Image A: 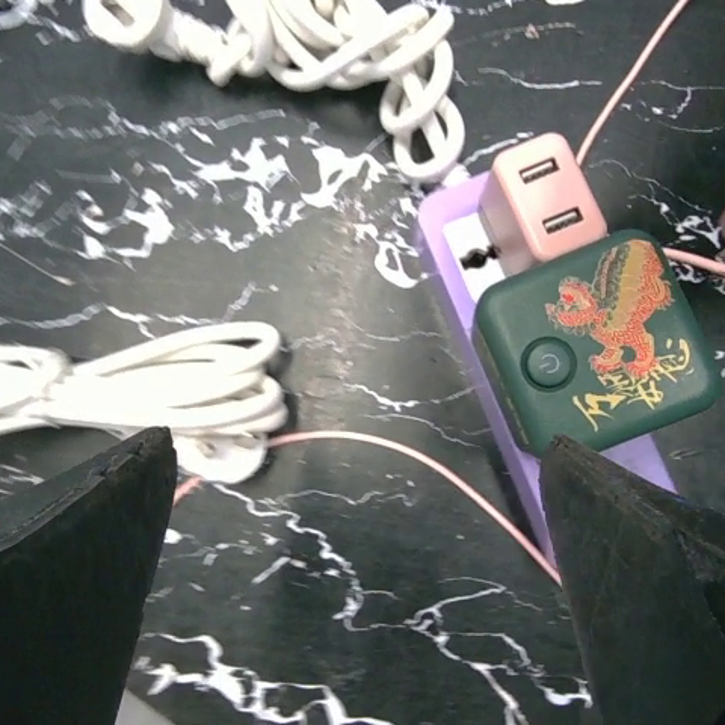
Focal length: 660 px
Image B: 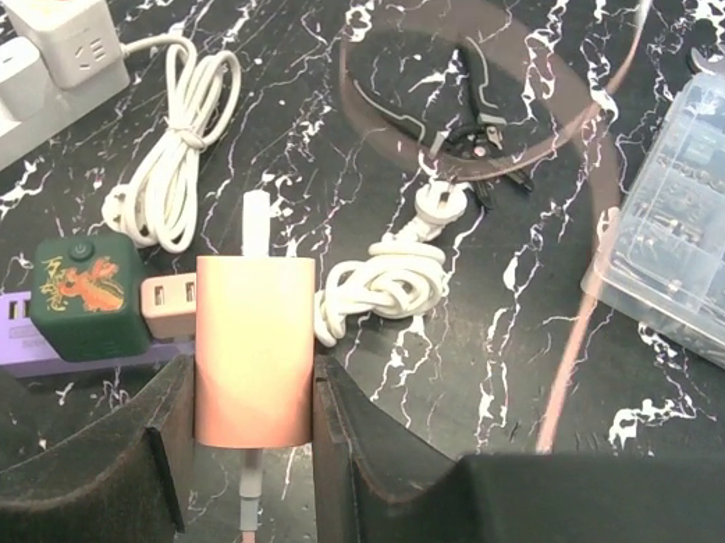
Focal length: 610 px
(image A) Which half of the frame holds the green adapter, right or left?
right
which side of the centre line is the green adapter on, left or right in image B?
left
